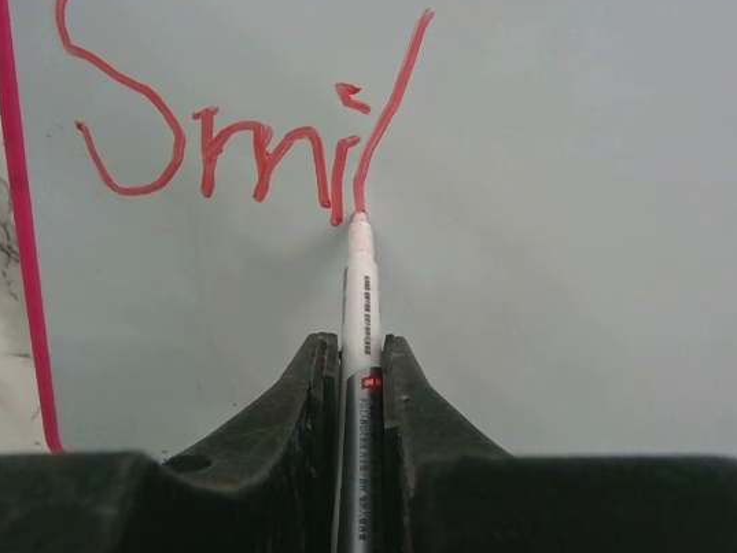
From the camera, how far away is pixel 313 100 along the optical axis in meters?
0.18

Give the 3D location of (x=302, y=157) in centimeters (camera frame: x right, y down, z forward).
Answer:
(-2.1, -3.8, 18.9)

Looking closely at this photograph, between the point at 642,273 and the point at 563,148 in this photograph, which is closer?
the point at 563,148

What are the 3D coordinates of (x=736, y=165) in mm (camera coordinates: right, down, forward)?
(118, -36, 187)

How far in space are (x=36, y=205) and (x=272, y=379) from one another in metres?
0.11

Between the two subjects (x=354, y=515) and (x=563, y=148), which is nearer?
(x=354, y=515)

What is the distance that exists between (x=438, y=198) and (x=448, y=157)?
15 mm

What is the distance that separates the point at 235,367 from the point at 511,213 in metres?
0.12

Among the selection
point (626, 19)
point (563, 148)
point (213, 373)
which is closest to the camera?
point (626, 19)

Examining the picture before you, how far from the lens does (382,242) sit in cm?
20.6

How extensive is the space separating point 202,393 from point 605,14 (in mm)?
200

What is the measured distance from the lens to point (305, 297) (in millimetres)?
220

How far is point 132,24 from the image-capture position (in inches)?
6.58

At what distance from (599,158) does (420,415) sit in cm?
12.7

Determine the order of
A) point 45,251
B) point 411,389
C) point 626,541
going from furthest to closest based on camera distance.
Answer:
point 45,251, point 411,389, point 626,541

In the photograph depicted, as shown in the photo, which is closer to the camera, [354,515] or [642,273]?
[354,515]

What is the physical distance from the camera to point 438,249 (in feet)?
0.68

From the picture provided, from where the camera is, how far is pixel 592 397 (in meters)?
0.25

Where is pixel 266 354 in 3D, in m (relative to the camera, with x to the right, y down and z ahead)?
(-0.040, 0.031, 0.236)

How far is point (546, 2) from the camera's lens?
6.33 inches

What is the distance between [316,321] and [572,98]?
0.12 metres

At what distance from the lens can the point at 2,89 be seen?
17.8 cm

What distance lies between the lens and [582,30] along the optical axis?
165 millimetres
